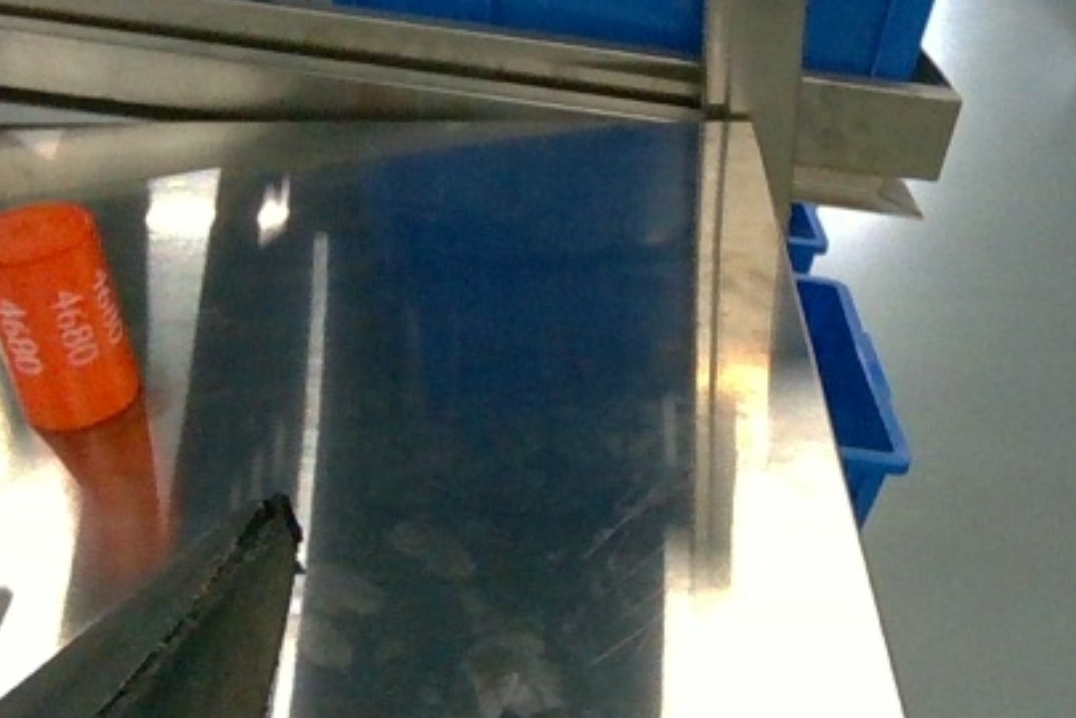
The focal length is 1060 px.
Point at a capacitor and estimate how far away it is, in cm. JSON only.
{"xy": [57, 320], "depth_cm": 41.7}
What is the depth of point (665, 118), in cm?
76.4
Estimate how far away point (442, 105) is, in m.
0.758
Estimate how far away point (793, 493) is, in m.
0.416
